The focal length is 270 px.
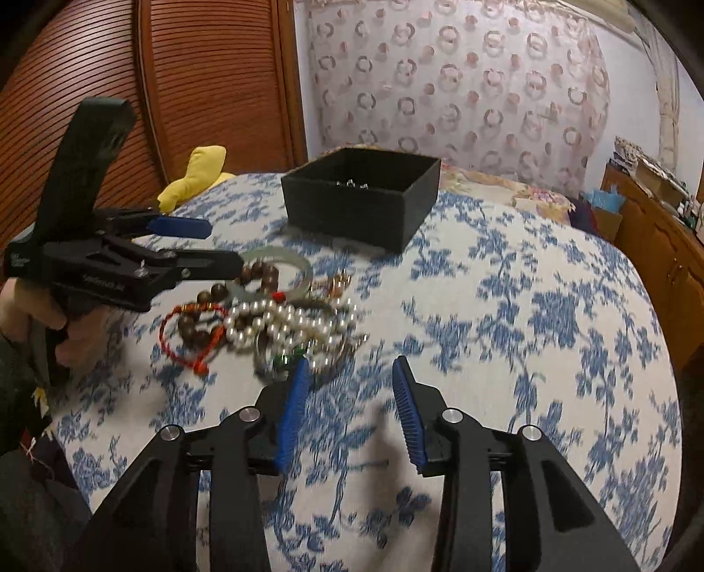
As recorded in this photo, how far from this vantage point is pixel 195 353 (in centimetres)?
16.9

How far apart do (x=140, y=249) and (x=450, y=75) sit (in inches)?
83.64

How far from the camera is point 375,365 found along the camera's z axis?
157 millimetres

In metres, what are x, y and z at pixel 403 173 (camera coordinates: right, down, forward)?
(0.064, -0.148, 0.298)

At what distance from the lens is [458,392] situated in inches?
5.47

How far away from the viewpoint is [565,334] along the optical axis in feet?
0.512

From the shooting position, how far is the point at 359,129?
6.270 ft

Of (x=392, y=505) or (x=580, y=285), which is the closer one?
(x=392, y=505)

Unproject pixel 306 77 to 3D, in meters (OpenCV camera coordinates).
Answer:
(-0.371, -1.819, 1.682)

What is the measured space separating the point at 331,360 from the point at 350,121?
7.452 ft

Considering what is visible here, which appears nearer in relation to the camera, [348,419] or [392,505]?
[392,505]

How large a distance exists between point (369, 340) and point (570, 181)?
221.0 cm

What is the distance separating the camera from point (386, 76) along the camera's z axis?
4.965ft

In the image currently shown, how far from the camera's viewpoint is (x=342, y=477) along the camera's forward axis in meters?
0.111

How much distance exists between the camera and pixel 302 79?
1.676 meters

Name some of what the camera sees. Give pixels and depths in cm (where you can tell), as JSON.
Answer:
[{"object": "box", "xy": [361, 198], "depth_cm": 21.3}, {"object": "pearl strand", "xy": [282, 326]}]

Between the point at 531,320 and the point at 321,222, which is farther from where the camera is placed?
the point at 321,222

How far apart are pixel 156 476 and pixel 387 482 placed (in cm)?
10.2
